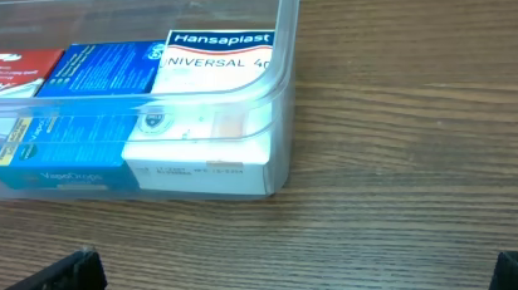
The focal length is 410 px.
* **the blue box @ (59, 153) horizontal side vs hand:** Left
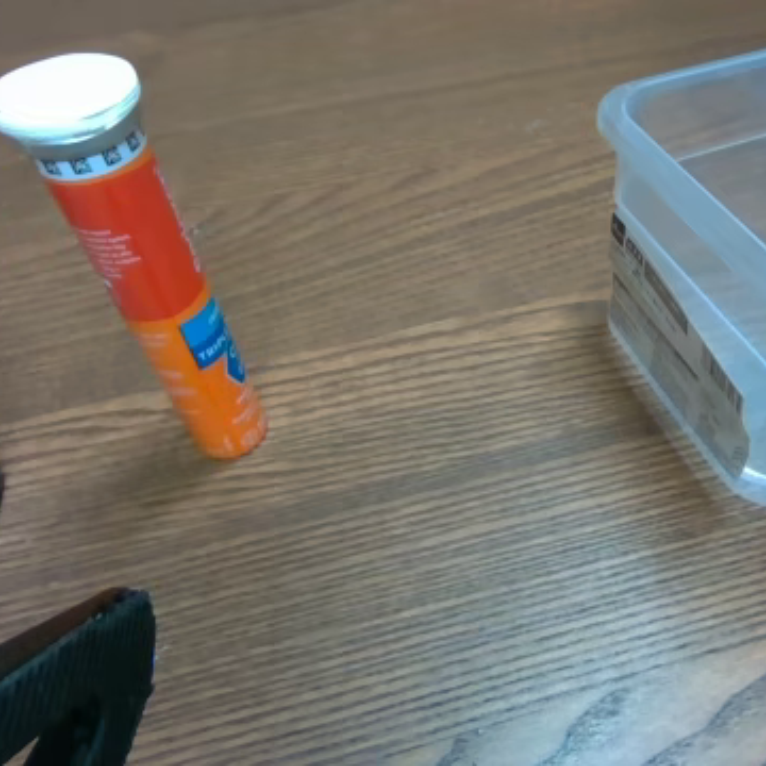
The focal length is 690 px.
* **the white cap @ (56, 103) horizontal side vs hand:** Left
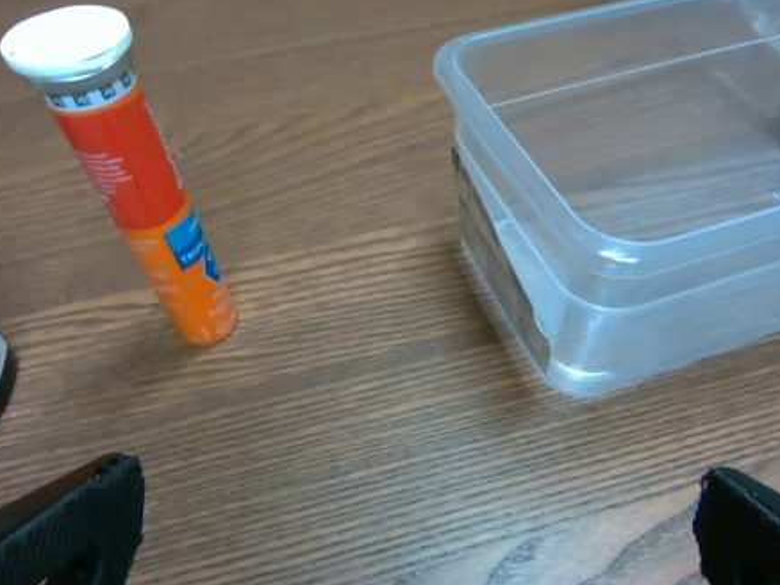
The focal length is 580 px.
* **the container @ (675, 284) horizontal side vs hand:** Right
